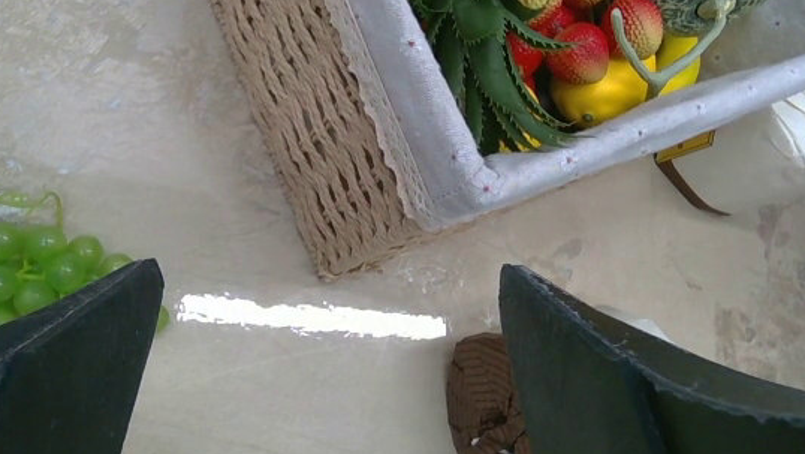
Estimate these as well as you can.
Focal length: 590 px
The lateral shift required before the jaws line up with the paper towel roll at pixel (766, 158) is 0.32 metres right.
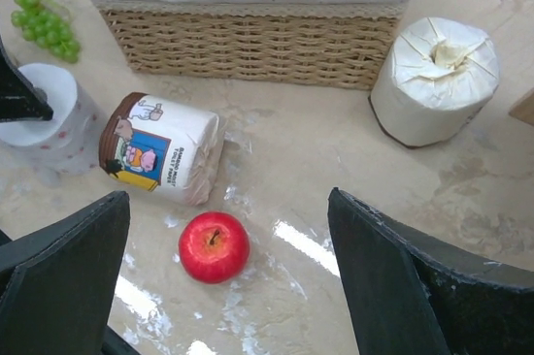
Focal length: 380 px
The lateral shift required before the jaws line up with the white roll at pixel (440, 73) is 0.21 metres right.
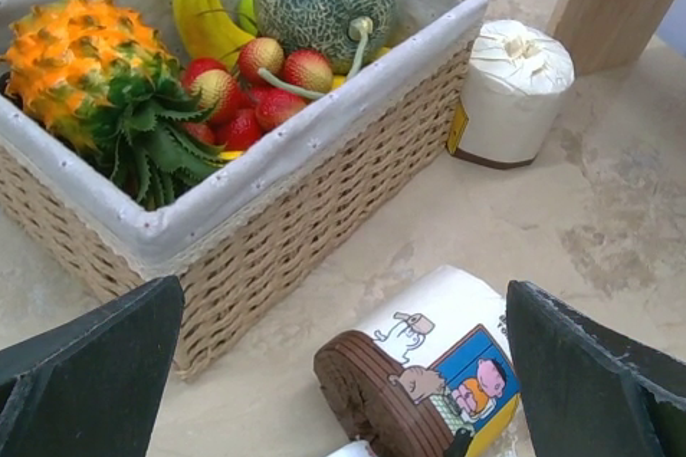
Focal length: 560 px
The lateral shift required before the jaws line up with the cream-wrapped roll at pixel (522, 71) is 0.15 metres right.
